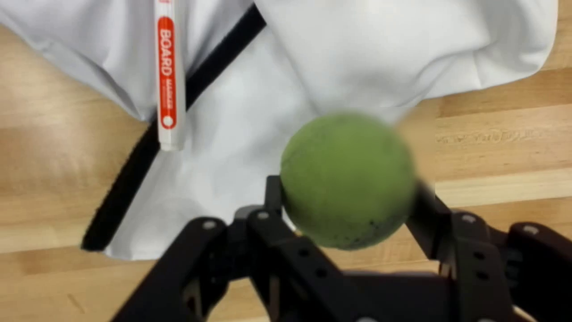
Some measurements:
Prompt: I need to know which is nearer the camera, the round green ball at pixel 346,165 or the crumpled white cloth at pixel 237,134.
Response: Going with the round green ball.

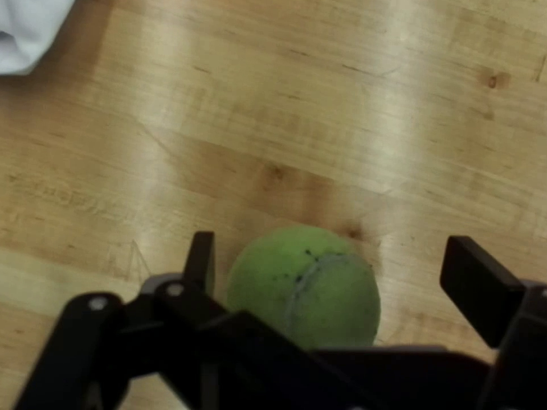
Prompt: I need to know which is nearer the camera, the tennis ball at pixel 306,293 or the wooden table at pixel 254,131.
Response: Going with the tennis ball.

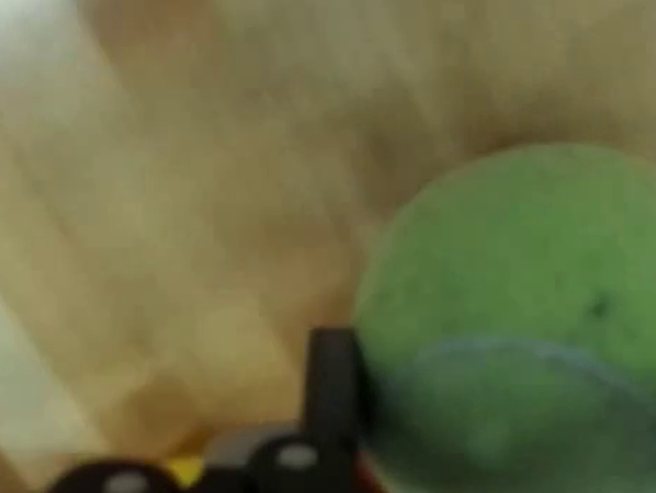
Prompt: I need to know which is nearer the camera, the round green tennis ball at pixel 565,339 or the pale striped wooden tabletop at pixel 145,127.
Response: Going with the round green tennis ball.

